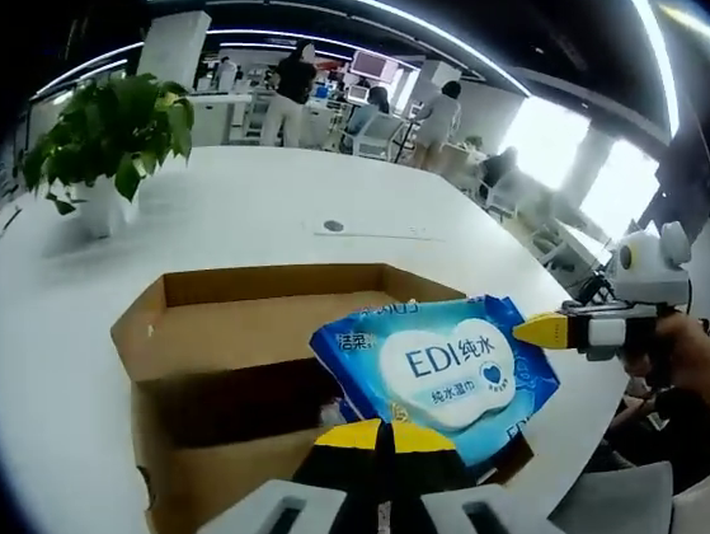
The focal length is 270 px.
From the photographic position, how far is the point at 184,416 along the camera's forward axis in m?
0.168

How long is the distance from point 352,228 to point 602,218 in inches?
168.74

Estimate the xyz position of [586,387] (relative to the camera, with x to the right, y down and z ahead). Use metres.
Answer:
(0.456, 0.228, 0.341)

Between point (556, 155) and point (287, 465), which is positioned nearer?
point (287, 465)

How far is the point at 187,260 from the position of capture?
35.7 centimetres

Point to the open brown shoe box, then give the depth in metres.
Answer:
[222,335], 0.215 metres

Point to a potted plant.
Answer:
(108, 137)

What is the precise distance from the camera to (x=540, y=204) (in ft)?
9.693

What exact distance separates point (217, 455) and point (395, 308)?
20.5 centimetres

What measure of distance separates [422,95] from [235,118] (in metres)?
2.381

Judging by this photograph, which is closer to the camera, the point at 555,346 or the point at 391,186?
the point at 555,346

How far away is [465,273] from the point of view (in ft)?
1.719

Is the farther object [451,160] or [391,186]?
[451,160]

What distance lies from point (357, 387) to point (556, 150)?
4.969 meters

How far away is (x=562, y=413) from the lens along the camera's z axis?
28.4cm

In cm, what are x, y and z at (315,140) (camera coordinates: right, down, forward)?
(-47.1, -142.5, 275.8)

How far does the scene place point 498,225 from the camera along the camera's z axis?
2.882 feet

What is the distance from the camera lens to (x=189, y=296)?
0.270 m

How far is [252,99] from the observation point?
2.255 meters
